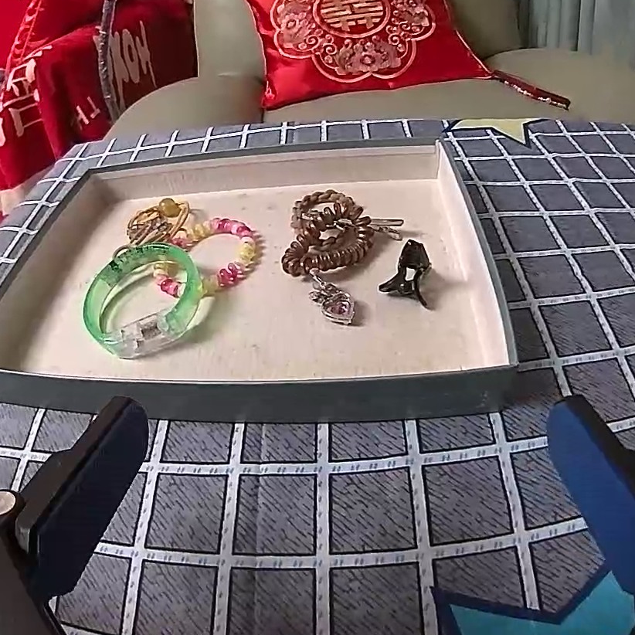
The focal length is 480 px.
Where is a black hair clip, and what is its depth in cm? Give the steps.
Position in the image: (412, 266)
Edge pixels: (403, 295), (421, 243)
Span in the image = sqrt((421 - 403)^2 + (295 - 243)^2) = 55 px
Physical span ≈ 3.1 cm
Distance = focal length * physical span / span in the image = 480 * 3.1 / 55 = 27.1 cm
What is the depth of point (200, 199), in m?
0.355
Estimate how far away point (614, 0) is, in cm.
77.0
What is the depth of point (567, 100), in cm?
66.8
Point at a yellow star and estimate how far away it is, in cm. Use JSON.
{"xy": [511, 127], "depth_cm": 43.2}
